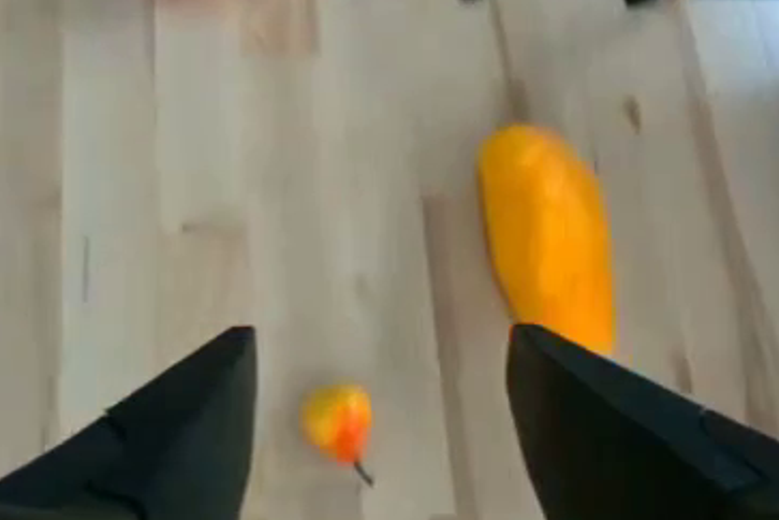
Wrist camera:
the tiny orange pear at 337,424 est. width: 2.9 centimeters
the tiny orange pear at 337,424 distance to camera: 30.2 centimeters
